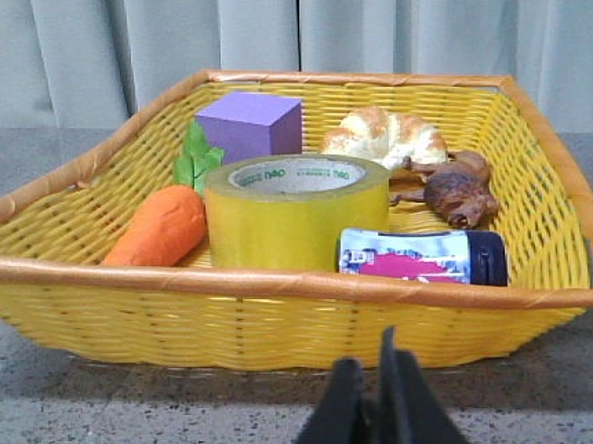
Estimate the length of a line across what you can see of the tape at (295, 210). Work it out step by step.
Physical size ≈ 10.4 cm
Opposite edges: (206, 208), (388, 215)
Size in pixels = √((388 - 206)² + (215 - 208)²) = 182 px
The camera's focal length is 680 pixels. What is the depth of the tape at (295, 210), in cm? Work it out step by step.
Distance = focal length × physical size / size in pixels = 680 × 10.4 / 182 = 38.9 cm
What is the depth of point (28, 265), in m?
0.26
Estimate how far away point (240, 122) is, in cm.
48.4
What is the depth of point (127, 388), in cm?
30.2
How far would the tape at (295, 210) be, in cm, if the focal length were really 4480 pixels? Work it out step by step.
Distance = focal length × physical size / size in pixels = 4480 × 10.4 / 182 = 256.0 cm
